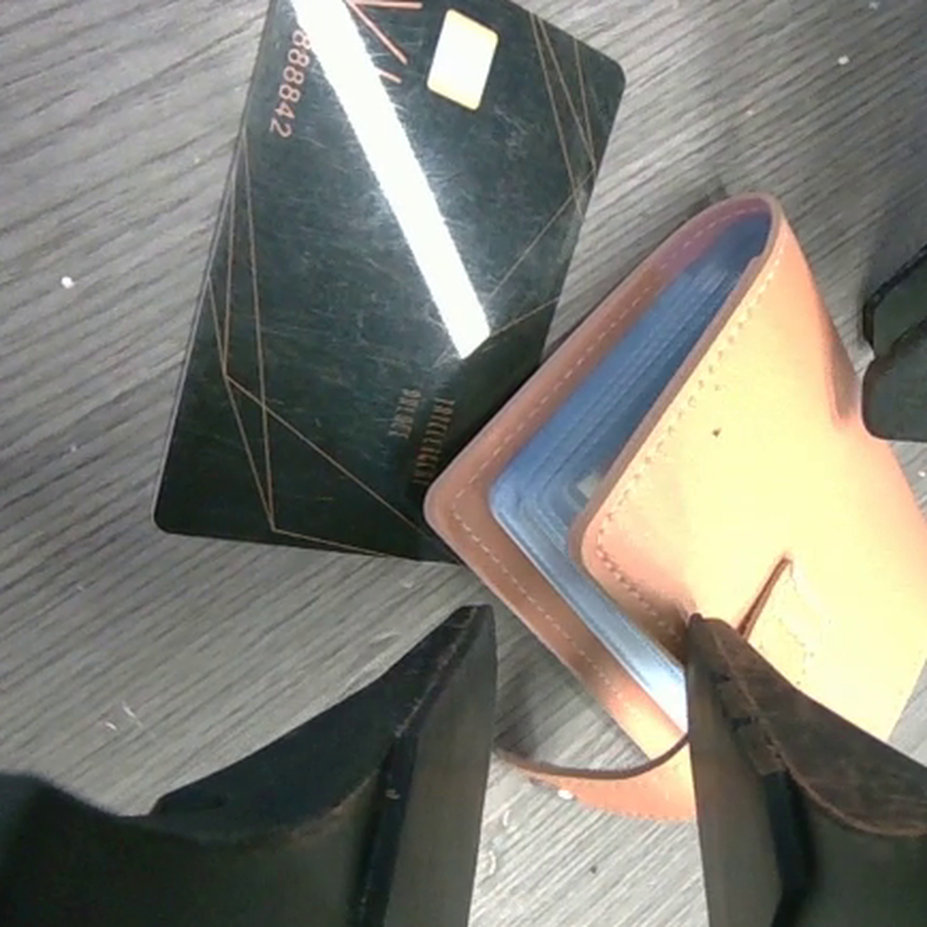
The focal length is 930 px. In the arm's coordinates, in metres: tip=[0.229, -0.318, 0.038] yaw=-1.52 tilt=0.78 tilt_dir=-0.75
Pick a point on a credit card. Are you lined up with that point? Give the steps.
Credit card: pixel (379, 280)
Where the gripper would land if lowered straight down: (571, 621)
Gap right in the picture: about -0.021 m
Gap up in the picture: about 0.054 m
Picture right, in the arm's axes = (cos(yaw), sin(yaw)) = (cos(-1.52), sin(-1.52)) = (0.051, -0.999)
Picture up, in the arm's axes = (-sin(yaw), cos(yaw)) = (0.999, 0.051)
Move = gap right * picture right + gap up * picture up = -0.021 * (0.051, -0.999) + 0.054 * (0.999, 0.051) = (0.053, 0.024) m
Goal = tip + move = (0.229, -0.318) + (0.053, 0.024) = (0.282, -0.294) m
Length of the move = sqrt(0.053^2 + 0.024^2) = 0.058 m
Lined up (within 0.02 m)? 0.058 >= 0.02, so no
